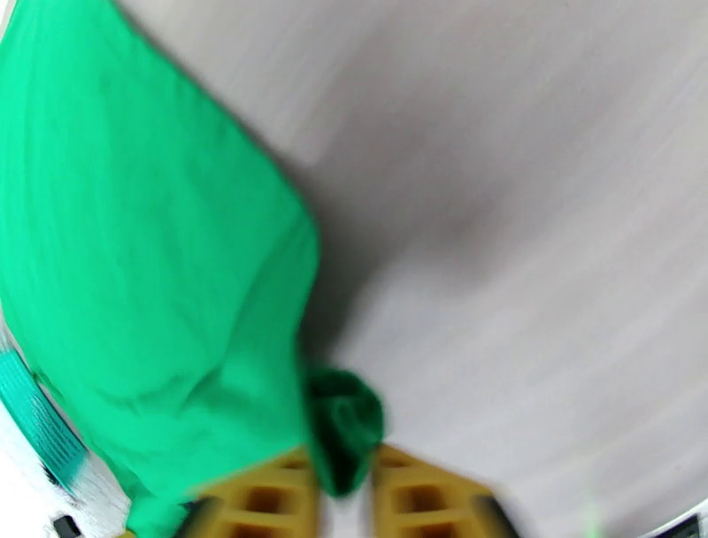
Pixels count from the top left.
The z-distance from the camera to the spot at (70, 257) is 19.6 centimeters.
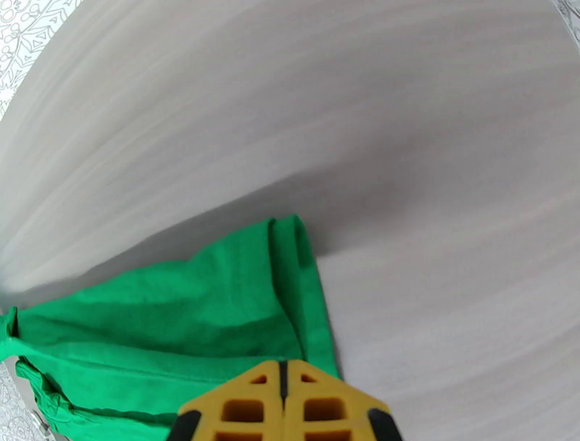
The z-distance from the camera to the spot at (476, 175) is 11.5 centimeters.
